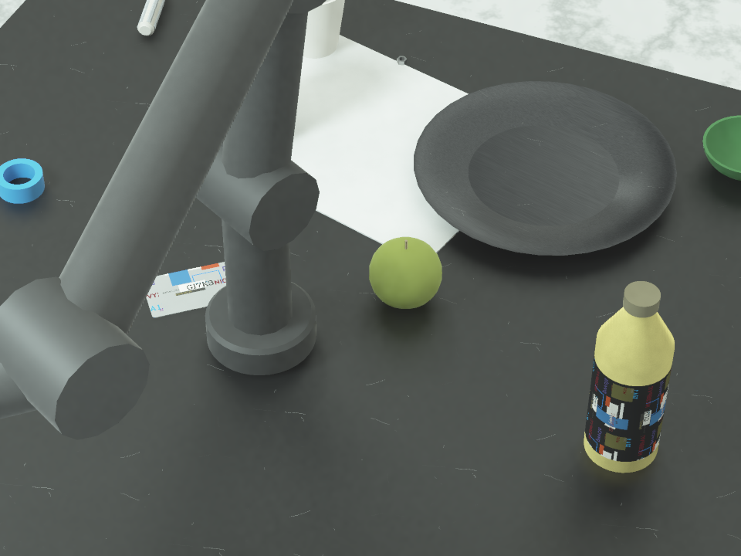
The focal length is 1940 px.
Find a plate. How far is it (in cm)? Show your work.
Position in the image: (545, 168)
Edge pixels: (414, 168), (675, 168)
Span in pixels = 675 - 414 = 261 px
Physical span ~ 26.5 cm
Distance = focal length * physical span / span in pixels = 1940 * 26.5 / 261 = 197.0 cm
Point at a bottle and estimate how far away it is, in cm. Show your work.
Position in the image: (629, 383)
Edge pixels: (592, 371), (668, 381)
Span in pixels = sqrt((668 - 592)**2 + (381 - 371)**2) = 77 px
Physical span ~ 6.5 cm
Distance = focal length * physical span / span in pixels = 1940 * 6.5 / 77 = 163.8 cm
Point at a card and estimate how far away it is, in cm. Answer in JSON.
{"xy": [185, 289], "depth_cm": 186.3}
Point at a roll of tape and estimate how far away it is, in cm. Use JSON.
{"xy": [23, 189], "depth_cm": 193.8}
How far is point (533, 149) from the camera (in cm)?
200.2
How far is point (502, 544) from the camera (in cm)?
164.9
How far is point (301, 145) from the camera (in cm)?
201.2
